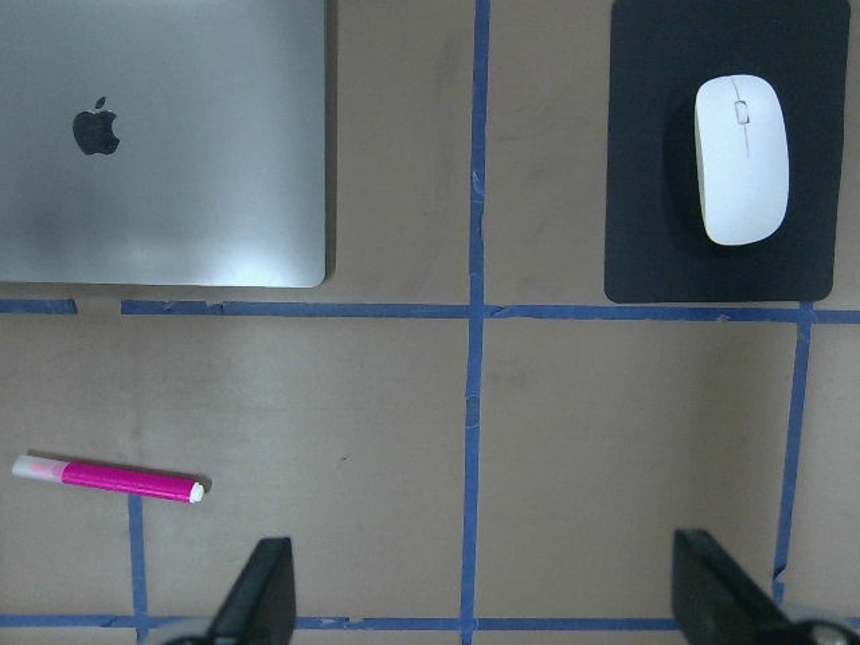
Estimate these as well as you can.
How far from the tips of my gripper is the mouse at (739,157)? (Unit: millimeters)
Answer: 353
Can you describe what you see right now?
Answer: A closed silver laptop, a white mouse on a black mouse pad and a pink marker lie on a tan surface marked with blue tape lines, with two dark gripper fingers at the bottom edge.
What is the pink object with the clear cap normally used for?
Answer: Writing or drawing
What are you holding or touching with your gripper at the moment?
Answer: The gripper is open and isn't holding anything.
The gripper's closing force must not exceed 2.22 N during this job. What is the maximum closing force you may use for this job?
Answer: The maximum closing force is 2.22 N.
